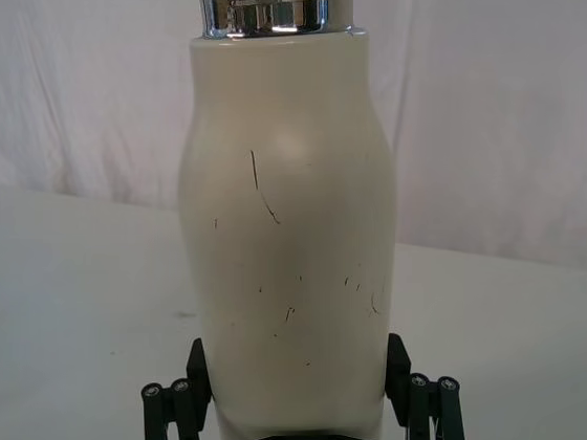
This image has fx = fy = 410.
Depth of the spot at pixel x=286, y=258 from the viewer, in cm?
11.3
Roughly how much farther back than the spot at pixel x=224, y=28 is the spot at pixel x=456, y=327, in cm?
20.1
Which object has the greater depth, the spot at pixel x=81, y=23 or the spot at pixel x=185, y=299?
spot at pixel x=81, y=23
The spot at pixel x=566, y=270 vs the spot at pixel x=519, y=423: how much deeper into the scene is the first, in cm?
12.8
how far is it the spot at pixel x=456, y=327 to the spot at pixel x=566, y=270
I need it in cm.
13.2
